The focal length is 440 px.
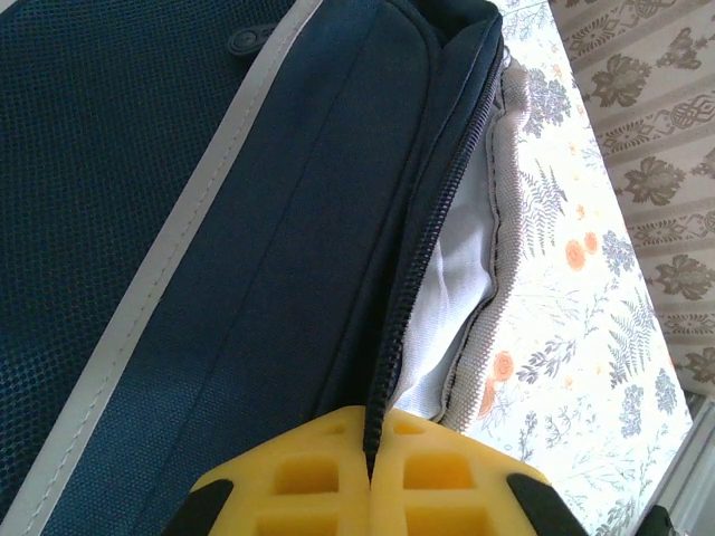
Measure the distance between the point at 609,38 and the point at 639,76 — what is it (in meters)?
0.06

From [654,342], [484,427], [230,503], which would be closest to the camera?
[230,503]

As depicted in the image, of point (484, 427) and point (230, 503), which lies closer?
point (230, 503)

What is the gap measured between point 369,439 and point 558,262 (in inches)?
17.78

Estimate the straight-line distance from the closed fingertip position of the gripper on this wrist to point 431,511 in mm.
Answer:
36

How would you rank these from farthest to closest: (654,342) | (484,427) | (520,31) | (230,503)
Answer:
(654,342), (520,31), (484,427), (230,503)

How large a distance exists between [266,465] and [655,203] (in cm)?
67.7

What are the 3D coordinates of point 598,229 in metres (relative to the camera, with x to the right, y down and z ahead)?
(0.288, -0.048, 0.526)

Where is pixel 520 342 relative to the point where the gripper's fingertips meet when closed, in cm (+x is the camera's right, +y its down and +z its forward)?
(15.2, 3.7, 32.7)

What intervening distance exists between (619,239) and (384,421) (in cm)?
57.4

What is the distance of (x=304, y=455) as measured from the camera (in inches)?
2.83

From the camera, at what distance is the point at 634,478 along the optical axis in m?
0.50

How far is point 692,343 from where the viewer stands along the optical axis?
2.031 feet

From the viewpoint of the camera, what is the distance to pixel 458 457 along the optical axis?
7.0cm

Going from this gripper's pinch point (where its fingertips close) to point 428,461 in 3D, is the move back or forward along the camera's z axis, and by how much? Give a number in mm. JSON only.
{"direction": "back", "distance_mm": 22}

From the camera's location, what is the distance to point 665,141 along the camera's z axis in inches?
21.77

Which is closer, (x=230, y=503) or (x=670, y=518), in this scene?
(x=230, y=503)

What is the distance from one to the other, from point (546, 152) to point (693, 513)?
50.3 centimetres

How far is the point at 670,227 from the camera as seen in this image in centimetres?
58.4

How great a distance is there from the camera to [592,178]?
1.753 ft

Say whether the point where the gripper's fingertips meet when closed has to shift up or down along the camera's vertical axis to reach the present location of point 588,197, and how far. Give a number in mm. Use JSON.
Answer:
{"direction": "up", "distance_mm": 121}

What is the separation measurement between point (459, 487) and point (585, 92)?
0.67m

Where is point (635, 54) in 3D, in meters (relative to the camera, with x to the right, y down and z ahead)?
(0.345, -0.270, 0.542)

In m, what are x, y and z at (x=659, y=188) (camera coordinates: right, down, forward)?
(0.400, -0.108, 0.577)

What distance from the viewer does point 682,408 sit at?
582 mm

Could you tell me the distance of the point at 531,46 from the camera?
0.50 metres
